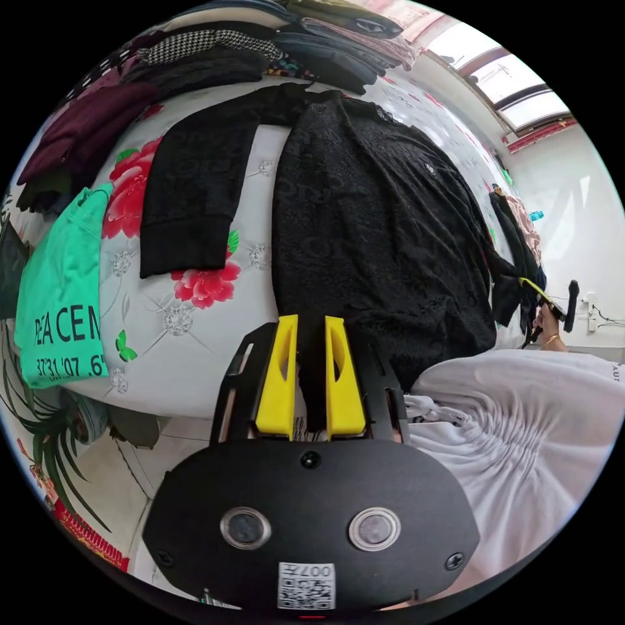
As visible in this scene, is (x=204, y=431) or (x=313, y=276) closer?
(x=313, y=276)

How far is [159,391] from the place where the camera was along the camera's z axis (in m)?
0.140

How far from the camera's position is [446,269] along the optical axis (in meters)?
0.259

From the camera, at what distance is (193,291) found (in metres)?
0.158

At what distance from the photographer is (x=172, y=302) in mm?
150

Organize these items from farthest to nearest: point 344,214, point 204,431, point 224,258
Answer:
1. point 204,431
2. point 344,214
3. point 224,258

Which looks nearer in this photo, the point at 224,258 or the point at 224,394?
the point at 224,394

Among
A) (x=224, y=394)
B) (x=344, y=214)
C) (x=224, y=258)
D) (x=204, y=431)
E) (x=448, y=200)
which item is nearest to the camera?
(x=224, y=394)

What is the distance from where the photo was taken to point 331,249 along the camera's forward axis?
200 mm

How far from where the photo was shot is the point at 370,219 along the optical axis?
219 mm

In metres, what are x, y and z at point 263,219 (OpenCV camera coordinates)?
(-0.056, -0.108, 0.183)

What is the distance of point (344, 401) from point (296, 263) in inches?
5.93

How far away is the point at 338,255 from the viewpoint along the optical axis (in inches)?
7.97

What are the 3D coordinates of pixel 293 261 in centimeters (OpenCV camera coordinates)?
(-2.1, -5.8, 18.5)

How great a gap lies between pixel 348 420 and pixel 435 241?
0.319 metres

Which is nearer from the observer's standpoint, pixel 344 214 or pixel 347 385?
pixel 347 385

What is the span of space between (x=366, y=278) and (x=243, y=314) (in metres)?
0.144

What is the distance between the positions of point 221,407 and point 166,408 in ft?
0.531

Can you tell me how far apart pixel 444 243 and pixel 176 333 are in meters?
0.413

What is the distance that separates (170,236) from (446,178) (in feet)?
1.844

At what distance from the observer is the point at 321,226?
19.9cm

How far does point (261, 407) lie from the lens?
0.215ft

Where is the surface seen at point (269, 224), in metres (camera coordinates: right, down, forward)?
(-0.049, -0.102, 0.184)
